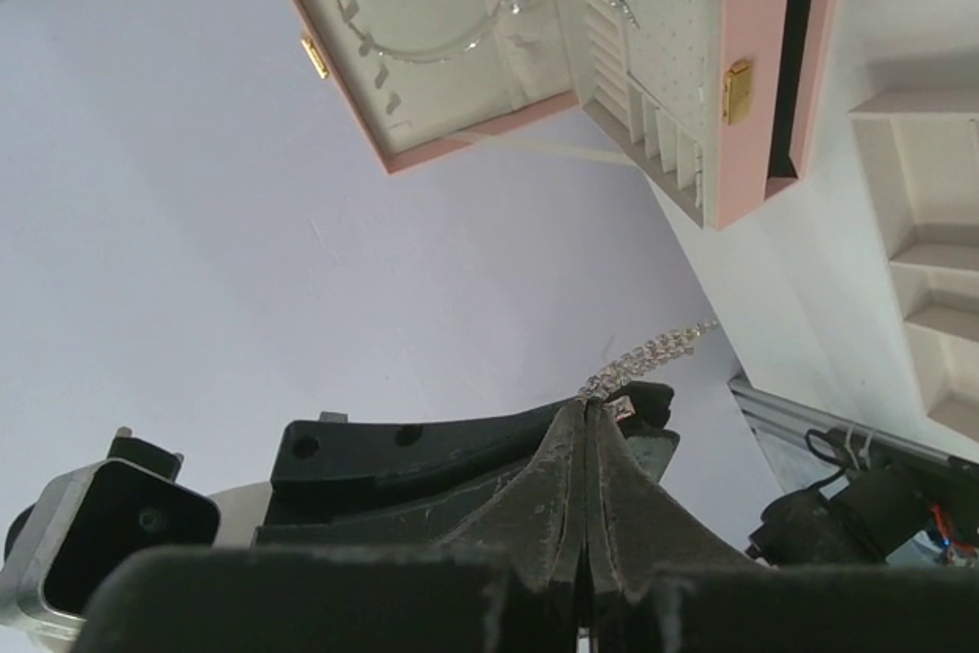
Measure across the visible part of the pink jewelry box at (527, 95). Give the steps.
Real size: about 32.4 cm
Edges: (345, 95), (817, 95)
Apparent size = 817 - 345 = 472 px
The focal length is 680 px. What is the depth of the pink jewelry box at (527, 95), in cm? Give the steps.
Distance = focal length * real size / apparent size = 680 * 32.4 / 472 = 46.7 cm
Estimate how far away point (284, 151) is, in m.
0.691
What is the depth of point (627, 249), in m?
0.801
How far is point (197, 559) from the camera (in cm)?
3.3
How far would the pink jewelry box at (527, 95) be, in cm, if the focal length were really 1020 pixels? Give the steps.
Distance = focal length * real size / apparent size = 1020 * 32.4 / 472 = 70.0 cm
